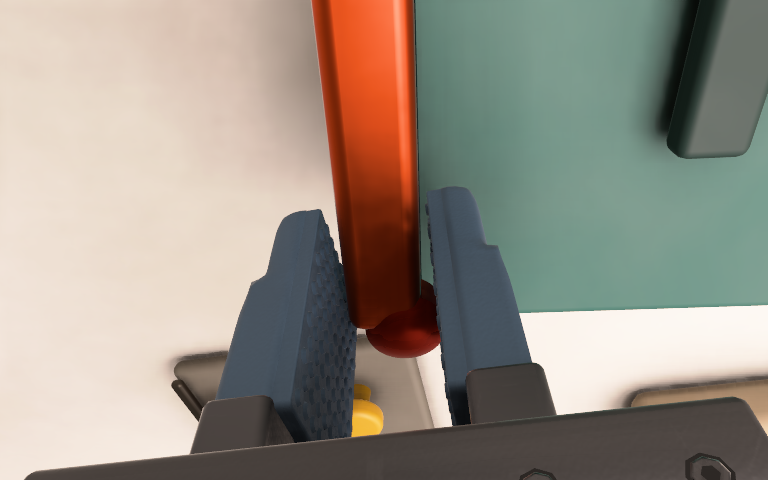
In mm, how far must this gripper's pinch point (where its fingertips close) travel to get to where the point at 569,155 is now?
58

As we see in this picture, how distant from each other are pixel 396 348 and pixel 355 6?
3.03 inches

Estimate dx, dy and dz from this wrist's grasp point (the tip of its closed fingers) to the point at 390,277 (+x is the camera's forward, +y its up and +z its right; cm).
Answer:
(-1.4, -0.4, 0.0)

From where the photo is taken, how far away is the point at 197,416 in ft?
1.098

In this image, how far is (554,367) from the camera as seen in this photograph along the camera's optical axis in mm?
327

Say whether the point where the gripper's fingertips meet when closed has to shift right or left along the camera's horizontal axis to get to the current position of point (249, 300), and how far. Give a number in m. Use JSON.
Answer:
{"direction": "left", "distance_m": 0.027}

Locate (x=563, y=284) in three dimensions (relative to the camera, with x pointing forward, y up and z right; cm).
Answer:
(16.6, -1.4, 5.7)

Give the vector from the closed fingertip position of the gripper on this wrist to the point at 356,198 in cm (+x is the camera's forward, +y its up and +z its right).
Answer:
(-2.5, 1.3, -0.7)

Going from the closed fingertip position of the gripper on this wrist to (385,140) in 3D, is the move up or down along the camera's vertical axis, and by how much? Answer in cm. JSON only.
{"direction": "up", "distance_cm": 2.4}

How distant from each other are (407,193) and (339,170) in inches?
0.58

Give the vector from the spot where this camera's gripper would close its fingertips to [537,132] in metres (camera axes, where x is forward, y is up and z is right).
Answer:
(0.009, 0.034, 0.040)

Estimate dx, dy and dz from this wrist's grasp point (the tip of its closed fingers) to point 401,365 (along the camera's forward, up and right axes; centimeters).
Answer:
(17.7, -7.0, 0.9)

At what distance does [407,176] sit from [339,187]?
1.4cm

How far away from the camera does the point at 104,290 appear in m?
0.289

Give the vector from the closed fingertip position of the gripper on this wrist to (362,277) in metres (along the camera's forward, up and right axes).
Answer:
(-0.014, -0.004, -0.006)

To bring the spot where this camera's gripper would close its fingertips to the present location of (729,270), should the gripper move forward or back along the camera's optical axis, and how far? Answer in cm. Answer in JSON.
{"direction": "forward", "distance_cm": 3.1}

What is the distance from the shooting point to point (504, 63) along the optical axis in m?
0.131

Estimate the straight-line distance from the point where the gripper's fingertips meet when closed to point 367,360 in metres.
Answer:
0.187

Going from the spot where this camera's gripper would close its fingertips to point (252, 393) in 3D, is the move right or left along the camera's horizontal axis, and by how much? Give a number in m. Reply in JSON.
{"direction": "left", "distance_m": 0.022}

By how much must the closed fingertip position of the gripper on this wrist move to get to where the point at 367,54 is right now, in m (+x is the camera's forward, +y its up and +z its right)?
(-0.040, 0.037, -0.004)
